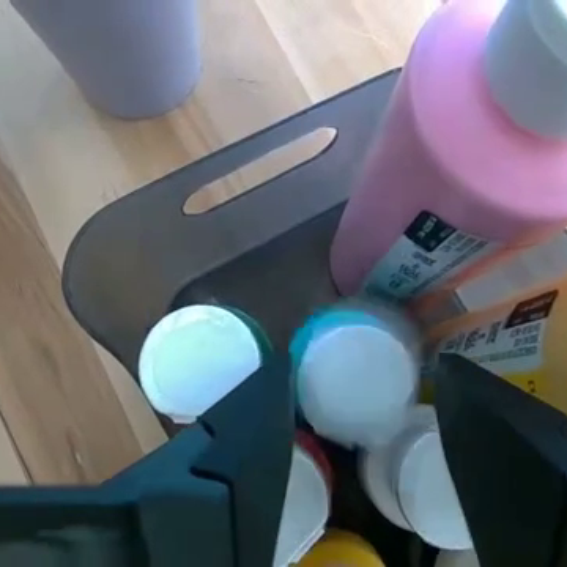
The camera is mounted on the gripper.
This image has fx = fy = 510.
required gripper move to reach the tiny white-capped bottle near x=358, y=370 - 0.1 inches left, 0.1 inches down, 0.2 inches forward
